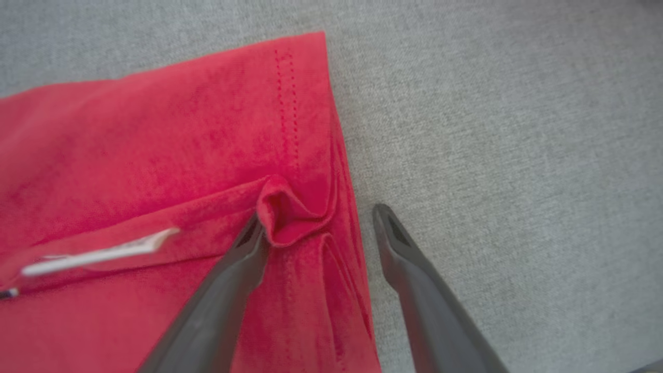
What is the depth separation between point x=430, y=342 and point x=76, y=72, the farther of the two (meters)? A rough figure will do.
0.05 metres

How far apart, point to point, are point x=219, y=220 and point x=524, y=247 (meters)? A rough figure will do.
0.12 metres

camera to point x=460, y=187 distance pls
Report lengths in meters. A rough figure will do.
0.10 metres

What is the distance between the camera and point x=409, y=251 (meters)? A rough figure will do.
0.08 metres

